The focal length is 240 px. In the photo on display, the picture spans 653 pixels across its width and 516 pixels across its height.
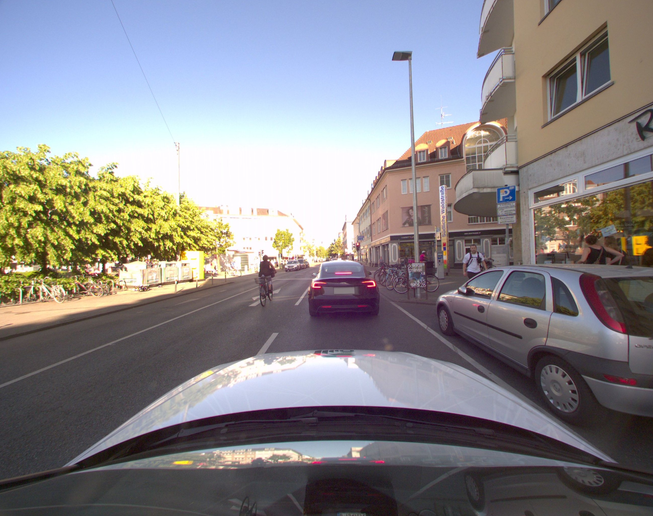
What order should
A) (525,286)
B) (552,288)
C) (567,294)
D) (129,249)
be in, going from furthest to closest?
1. (129,249)
2. (525,286)
3. (552,288)
4. (567,294)

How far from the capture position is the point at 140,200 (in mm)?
15135

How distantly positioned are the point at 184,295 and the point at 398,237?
21.1 metres

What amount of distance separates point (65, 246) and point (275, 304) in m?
10.4

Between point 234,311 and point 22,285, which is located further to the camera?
point 22,285

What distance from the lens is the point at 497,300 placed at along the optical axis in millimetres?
3197

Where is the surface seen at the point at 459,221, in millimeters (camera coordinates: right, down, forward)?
(13569, -3698, 24605)

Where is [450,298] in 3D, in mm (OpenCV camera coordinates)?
(2314, 739, 4513)

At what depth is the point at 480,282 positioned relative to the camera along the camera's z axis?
3782 millimetres

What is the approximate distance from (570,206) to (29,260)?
2044 centimetres

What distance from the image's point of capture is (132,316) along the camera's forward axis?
778 cm

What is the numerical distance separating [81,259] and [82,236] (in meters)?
1.54

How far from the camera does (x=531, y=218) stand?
8.04 m

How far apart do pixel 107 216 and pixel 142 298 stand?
5.28 m

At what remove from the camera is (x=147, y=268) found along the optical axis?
14.7m

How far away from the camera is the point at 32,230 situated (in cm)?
998

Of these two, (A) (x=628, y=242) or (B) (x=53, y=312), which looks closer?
(A) (x=628, y=242)

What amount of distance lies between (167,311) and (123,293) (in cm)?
730

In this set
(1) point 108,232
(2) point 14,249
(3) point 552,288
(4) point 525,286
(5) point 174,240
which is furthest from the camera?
(5) point 174,240

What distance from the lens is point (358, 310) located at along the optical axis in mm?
5853

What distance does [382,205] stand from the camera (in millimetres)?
30858

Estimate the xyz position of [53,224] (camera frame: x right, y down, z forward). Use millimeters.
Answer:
(-12158, -1481, 11158)

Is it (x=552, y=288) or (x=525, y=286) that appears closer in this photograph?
(x=552, y=288)
